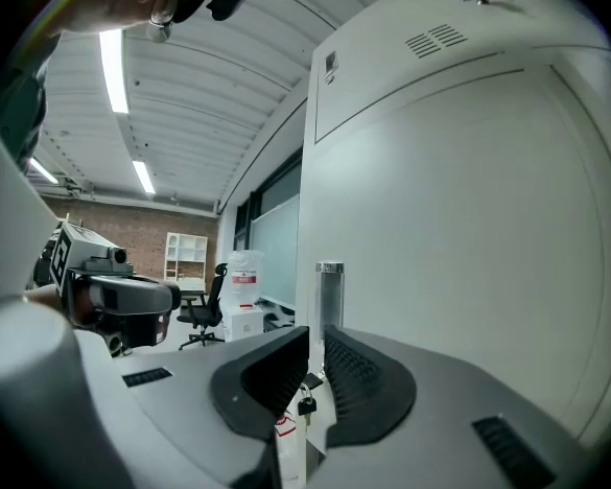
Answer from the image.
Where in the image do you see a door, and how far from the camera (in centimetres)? (451, 220), 8 centimetres
